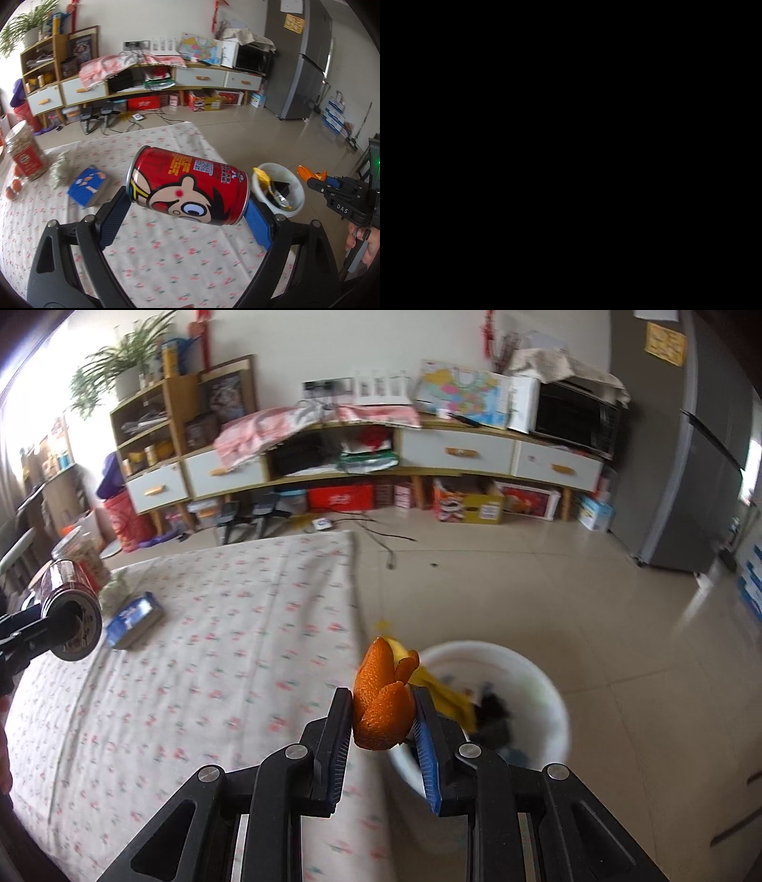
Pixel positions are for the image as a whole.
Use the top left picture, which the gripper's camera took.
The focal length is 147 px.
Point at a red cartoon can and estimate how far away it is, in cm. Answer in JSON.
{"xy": [187, 184], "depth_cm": 9.4}
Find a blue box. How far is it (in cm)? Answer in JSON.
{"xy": [89, 185], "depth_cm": 25.2}
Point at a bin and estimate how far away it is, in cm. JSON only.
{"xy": [297, 203], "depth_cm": 31.3}
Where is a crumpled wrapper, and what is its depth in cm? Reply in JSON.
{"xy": [58, 170], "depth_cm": 23.2}
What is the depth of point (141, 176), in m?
0.09
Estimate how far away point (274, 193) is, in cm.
31.1
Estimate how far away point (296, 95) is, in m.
1.15
